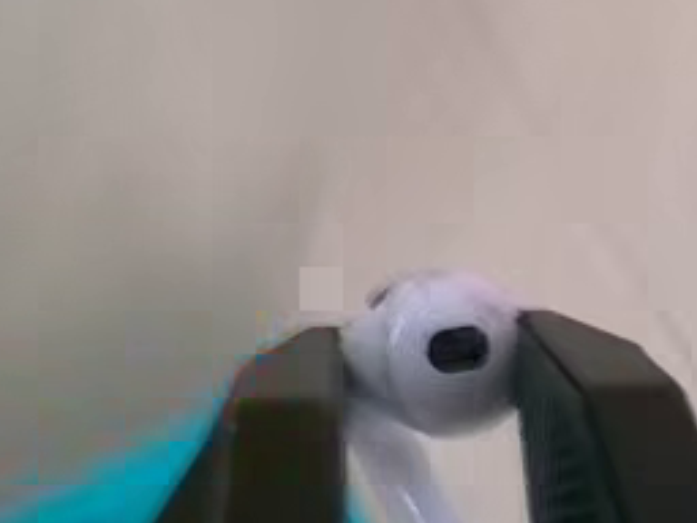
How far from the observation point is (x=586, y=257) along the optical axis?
216mm

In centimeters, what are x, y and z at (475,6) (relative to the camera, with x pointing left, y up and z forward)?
(-2.5, 5.0, 21.1)

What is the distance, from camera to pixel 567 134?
0.216 metres

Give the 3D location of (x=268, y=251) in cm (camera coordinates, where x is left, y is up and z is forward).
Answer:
(1.4, 0.2, 18.9)

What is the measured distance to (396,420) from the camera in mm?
99

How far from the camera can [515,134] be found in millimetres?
208

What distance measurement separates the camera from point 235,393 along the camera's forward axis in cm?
7.9

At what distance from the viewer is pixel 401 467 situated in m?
0.104

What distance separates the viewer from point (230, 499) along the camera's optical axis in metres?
0.069

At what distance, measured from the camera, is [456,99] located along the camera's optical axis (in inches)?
8.08

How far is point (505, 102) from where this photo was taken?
0.685 ft
